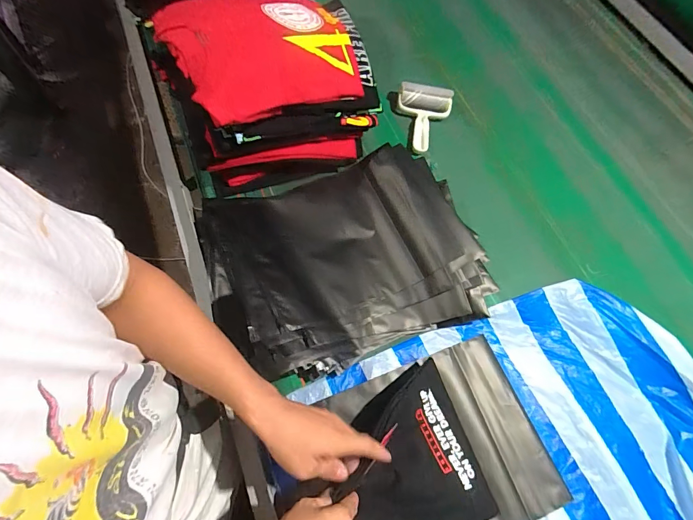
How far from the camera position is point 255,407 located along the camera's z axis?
1.263ft

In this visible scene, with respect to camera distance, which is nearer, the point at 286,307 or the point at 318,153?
the point at 286,307

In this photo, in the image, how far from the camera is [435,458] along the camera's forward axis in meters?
0.514

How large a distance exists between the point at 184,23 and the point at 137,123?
1415mm

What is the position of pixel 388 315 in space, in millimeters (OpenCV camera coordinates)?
(68, 91, 582)

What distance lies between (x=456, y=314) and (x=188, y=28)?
57.0cm

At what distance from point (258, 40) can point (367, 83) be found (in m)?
0.183

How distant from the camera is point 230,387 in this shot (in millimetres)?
386

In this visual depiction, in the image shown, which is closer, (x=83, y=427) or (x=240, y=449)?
(x=83, y=427)

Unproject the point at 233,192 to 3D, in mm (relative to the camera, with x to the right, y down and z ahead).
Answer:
(-214, -128, 676)

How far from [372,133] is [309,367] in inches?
20.21

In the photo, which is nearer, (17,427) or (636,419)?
(17,427)

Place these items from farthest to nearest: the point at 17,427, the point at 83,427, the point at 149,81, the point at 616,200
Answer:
the point at 149,81, the point at 616,200, the point at 83,427, the point at 17,427

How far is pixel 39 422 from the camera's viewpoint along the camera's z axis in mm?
214

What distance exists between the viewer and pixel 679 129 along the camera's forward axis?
2.667 ft

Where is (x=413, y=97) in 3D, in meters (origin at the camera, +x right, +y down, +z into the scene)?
(0.144, -0.349, 0.766)

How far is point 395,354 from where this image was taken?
58.2 centimetres

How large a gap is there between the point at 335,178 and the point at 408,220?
0.530ft

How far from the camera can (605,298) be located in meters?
0.597

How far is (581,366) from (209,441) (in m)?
0.590

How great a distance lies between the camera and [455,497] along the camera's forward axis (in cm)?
48.9

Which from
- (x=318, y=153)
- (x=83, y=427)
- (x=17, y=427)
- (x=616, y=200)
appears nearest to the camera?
(x=17, y=427)

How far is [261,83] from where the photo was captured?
0.507 metres
